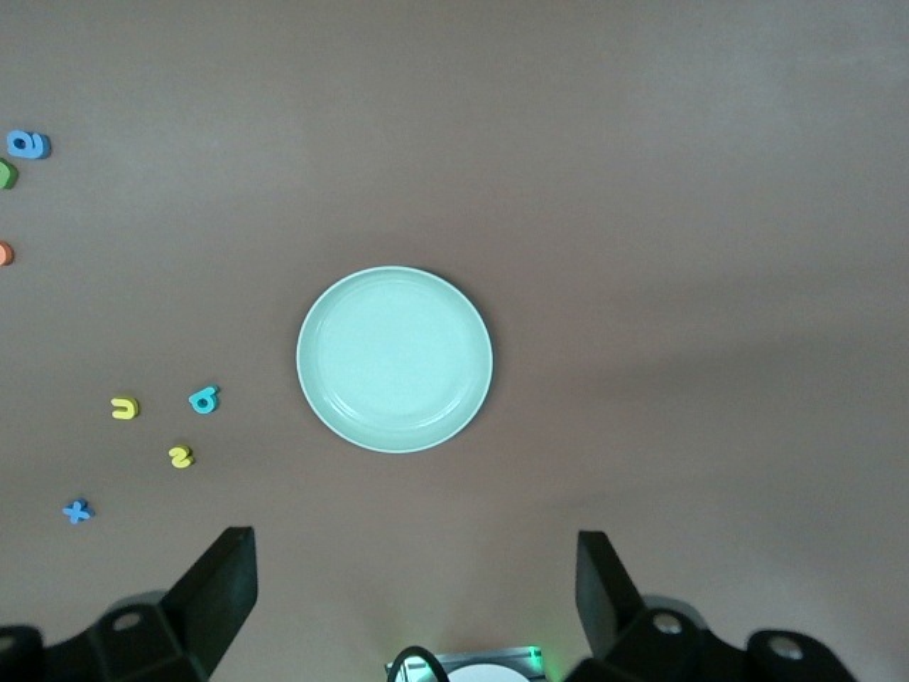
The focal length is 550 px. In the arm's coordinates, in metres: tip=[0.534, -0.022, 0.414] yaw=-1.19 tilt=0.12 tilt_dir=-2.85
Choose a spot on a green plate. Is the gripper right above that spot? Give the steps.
Green plate: at (395, 361)
Spot straight below the gripper: (446, 307)
Gap right in the picture ≈ -0.054 m
Gap up in the picture ≈ -0.058 m
Picture right, in the arm's axes = (cos(yaw), sin(yaw)) = (cos(-1.19), sin(-1.19)) = (0.372, -0.928)
Picture up, in the arm's axes = (-sin(yaw), cos(yaw)) = (0.928, 0.372)
Move = gap right × picture right + gap up × picture up = -0.054 × (0.372, -0.928) + (-0.058) × (0.928, 0.372) = (-0.074, 0.029) m
Target = tip + move = (0.534, -0.022) + (-0.074, 0.029) = (0.460, 0.007) m
Length of the move = √((-0.074)² + 0.029²) = 0.079 m
Lined up (within 0.02 m)? 0.079 ≥ 0.02, so no
